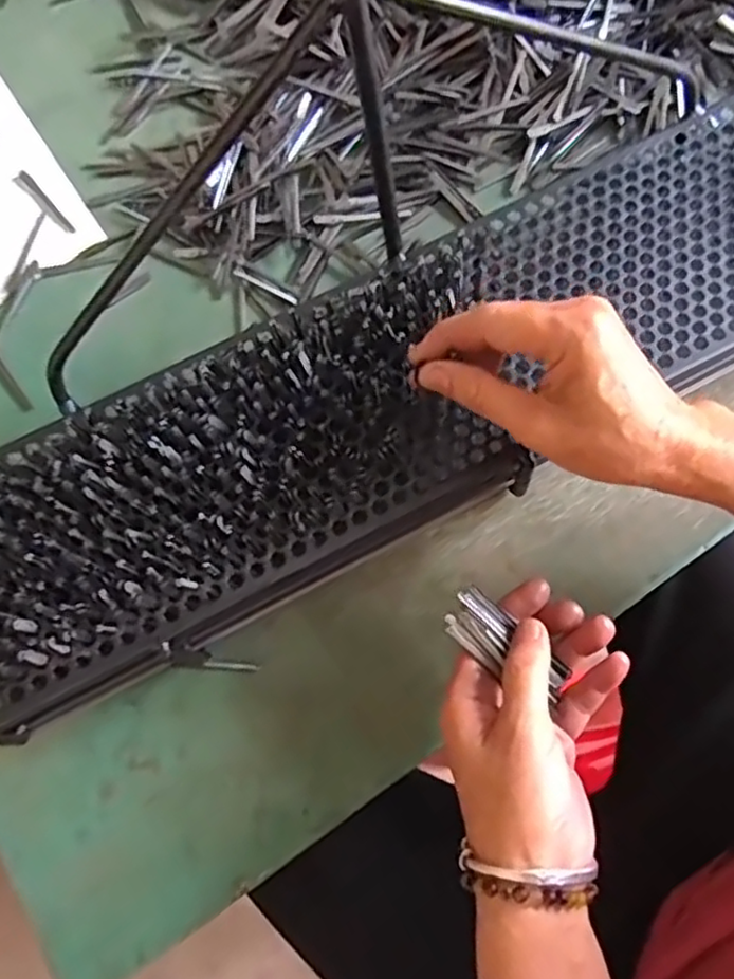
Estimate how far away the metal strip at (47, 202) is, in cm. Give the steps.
Edges: (17, 174), (74, 233)
Real span: about 5.9 cm
Span in pixels = sqrt((74 - 17)^2 + (233 - 174)^2) = 82 px
Focal length: about 690 px
Depth = focal length * real span / span in pixels = 690 * 5.9 / 82 = 49.6 cm
